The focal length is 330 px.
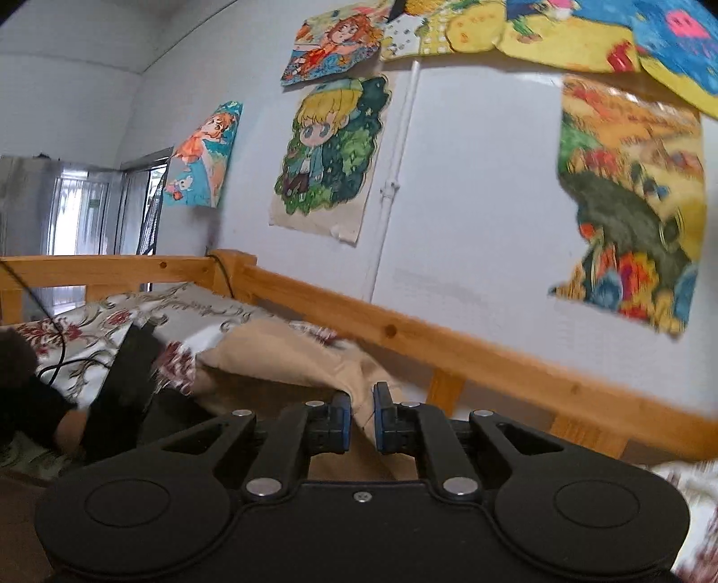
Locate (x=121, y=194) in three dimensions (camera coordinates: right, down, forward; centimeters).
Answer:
(-153.2, -73.4, 164.3)

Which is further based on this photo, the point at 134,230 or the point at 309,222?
the point at 134,230

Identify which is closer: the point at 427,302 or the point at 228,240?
the point at 427,302

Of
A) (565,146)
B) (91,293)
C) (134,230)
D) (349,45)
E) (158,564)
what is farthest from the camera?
(134,230)

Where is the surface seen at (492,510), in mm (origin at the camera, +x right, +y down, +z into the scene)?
(23, 36, 50)

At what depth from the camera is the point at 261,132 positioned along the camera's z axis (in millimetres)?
774

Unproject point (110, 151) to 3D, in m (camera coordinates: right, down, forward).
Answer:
(-1.741, -1.090, 1.641)

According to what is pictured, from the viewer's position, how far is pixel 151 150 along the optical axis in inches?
49.77

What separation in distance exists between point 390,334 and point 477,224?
0.729 feet

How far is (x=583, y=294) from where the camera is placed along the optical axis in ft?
1.37

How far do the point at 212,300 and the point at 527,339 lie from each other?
1.747ft

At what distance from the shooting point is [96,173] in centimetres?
148.4

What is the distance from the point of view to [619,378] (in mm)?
385

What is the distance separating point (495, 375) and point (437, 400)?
98 millimetres

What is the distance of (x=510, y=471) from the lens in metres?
0.06

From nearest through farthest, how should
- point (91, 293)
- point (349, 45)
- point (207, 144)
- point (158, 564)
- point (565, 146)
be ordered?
point (158, 564) → point (565, 146) → point (91, 293) → point (349, 45) → point (207, 144)

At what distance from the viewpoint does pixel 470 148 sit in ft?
1.63

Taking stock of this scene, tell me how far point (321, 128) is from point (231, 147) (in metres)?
0.34

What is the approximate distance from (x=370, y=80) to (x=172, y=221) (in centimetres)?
87.9

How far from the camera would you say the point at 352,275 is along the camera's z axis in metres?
0.64

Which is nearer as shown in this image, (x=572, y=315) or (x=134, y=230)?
(x=572, y=315)

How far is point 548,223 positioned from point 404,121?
32.0 cm

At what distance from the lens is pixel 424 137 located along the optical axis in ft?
1.77
